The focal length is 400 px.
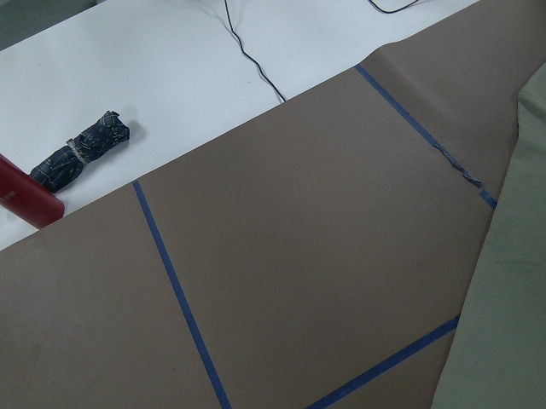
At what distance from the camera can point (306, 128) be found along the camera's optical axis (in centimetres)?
60.8

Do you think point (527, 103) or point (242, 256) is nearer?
point (242, 256)

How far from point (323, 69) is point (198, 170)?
14.55 inches

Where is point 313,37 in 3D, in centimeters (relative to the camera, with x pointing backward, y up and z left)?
(-85.1, 36.3, -8.6)

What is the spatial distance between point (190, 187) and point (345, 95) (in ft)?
0.917

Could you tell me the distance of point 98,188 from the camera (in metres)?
0.741

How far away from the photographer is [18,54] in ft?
3.225

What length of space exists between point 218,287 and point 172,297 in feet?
0.202

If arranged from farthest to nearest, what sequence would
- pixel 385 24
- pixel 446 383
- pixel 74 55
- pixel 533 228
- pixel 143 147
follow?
pixel 74 55, pixel 385 24, pixel 143 147, pixel 533 228, pixel 446 383

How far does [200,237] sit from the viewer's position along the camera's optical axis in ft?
1.798

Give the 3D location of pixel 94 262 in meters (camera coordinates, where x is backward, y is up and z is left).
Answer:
(-0.556, -0.079, 0.251)

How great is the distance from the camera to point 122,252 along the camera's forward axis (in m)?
0.557

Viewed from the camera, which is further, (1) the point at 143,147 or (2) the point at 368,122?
(1) the point at 143,147

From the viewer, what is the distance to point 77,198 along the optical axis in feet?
2.417

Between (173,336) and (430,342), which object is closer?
(430,342)

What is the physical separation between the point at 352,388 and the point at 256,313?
0.137 meters

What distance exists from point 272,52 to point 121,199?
46.5cm

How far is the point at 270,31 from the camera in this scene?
0.882 m

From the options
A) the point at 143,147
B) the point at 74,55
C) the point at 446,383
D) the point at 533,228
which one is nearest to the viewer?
the point at 446,383

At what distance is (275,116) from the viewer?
2.064ft

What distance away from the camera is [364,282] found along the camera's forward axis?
482 mm

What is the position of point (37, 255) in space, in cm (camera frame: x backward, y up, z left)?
(-57.8, -7.1, 34.4)

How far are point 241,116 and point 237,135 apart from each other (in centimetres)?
16.8
